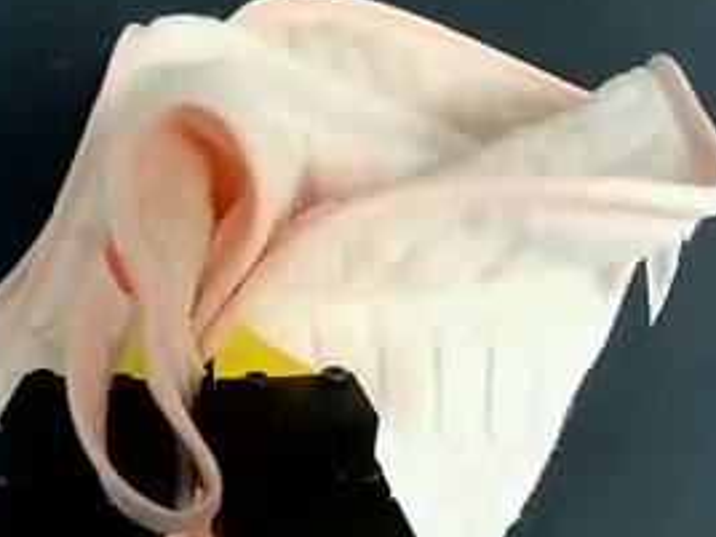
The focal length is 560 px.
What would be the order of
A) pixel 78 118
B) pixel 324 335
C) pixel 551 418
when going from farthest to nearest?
1. pixel 78 118
2. pixel 551 418
3. pixel 324 335

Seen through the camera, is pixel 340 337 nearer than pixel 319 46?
Yes

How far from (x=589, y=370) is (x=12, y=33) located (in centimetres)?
28.8

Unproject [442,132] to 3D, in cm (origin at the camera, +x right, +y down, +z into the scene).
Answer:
(3.1, -4.6, 19.5)

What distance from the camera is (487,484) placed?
7.20 inches

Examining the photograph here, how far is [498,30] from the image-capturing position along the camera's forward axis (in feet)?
0.669

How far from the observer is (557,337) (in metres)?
0.179

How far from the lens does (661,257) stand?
0.639 ft

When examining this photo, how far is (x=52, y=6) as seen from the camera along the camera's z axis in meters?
0.209

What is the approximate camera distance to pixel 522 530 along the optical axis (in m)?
0.203

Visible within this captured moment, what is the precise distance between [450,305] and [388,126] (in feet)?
0.211

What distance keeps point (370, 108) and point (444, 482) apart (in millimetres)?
130

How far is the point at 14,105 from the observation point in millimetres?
210

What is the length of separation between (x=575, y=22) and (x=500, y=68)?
4.3cm

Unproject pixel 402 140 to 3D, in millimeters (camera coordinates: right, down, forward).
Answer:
(15, -42, 186)

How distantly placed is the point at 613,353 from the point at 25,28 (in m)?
0.291

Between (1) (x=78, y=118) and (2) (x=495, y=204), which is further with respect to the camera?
(1) (x=78, y=118)

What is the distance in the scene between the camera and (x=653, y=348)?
201 mm

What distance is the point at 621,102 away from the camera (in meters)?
0.170

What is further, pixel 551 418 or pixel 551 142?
pixel 551 418

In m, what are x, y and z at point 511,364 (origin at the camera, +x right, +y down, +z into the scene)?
(0.051, 0.032, 0.178)

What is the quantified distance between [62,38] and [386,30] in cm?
14.4

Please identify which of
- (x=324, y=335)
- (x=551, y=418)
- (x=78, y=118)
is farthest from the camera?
(x=78, y=118)
